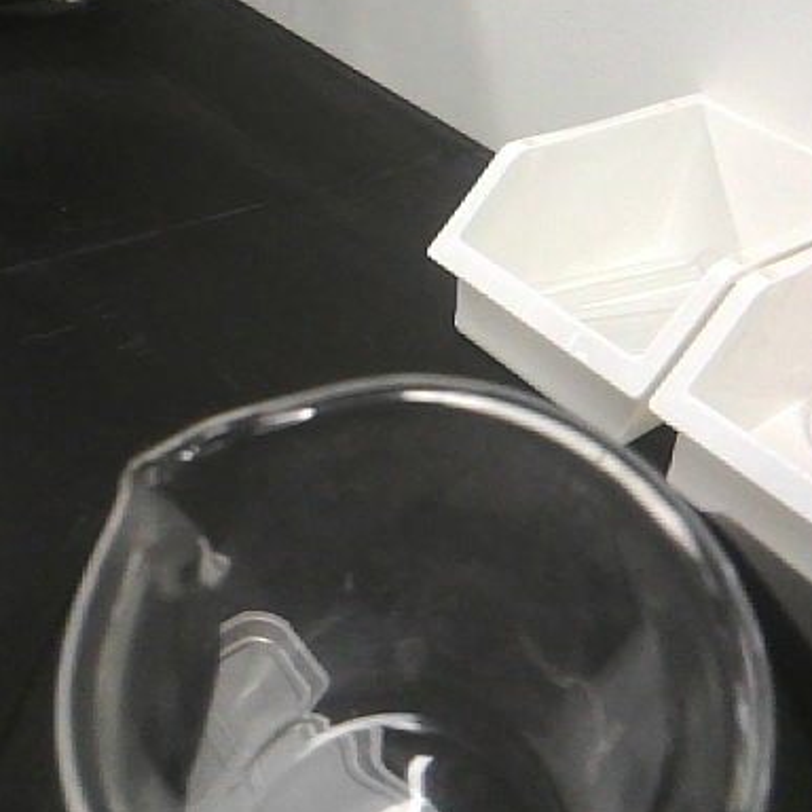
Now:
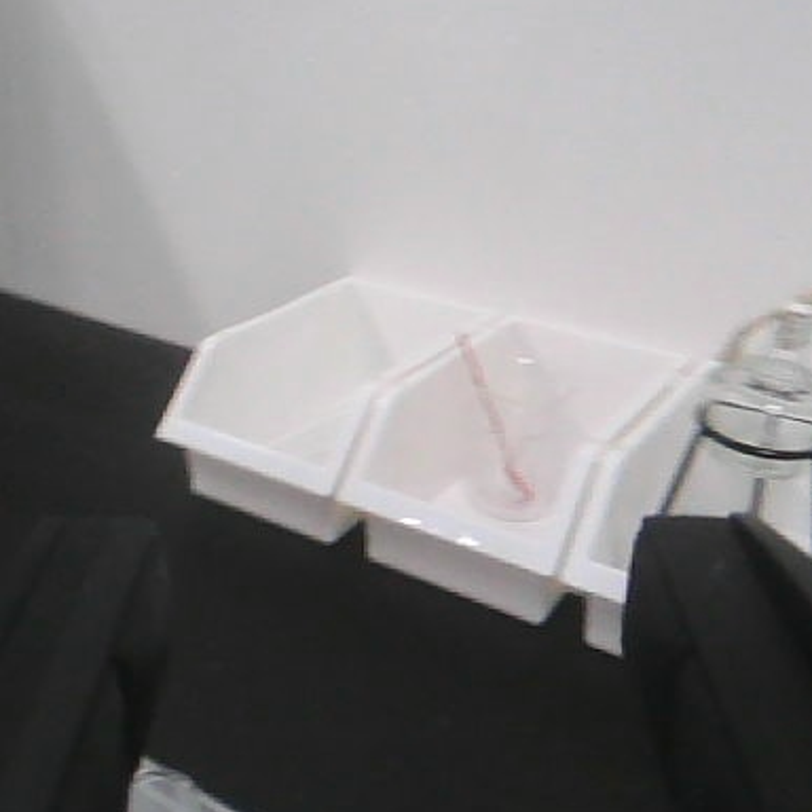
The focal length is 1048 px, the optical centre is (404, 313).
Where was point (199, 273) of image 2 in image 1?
[503, 49]
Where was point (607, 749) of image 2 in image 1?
out of view
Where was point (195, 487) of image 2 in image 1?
[460, 322]
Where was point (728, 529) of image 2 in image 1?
on the gripper
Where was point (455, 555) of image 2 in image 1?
[797, 527]
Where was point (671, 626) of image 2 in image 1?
on the gripper
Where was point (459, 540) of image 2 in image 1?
out of view
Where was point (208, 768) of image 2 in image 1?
hidden
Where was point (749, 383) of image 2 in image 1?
out of view
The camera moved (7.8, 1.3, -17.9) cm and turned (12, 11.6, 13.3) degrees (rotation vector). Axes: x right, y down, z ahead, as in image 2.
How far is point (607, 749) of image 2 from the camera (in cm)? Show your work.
Match in image 1: out of view, so can't triangulate
Depth by eye ≈ 55.4 cm
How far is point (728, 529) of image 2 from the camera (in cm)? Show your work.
Match in image 1: it moves with the camera, so can't triangulate
Depth by eye ≈ 10.9 cm
